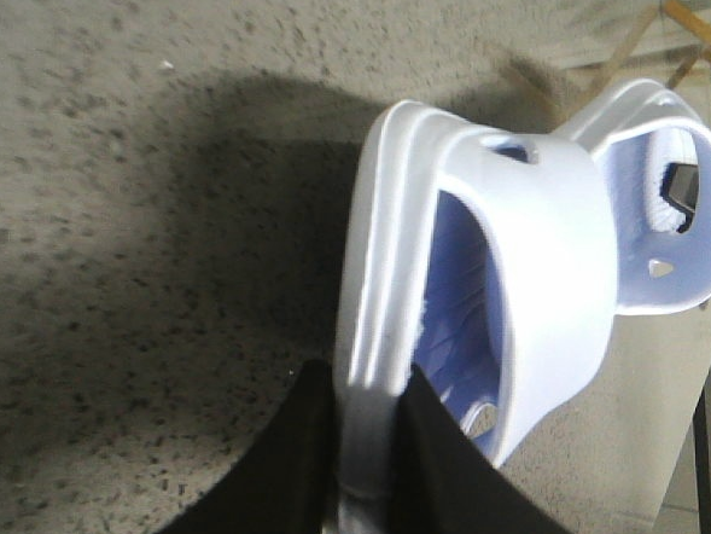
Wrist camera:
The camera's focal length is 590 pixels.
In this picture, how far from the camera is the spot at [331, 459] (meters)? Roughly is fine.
0.10 meters.
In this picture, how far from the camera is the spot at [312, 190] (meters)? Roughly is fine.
0.19 meters.
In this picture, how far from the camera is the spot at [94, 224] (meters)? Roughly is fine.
0.13 meters.
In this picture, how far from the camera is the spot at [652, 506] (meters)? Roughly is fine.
0.65 meters.
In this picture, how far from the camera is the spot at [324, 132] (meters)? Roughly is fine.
0.20 meters.
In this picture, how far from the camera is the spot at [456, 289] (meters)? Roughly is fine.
0.17 meters.
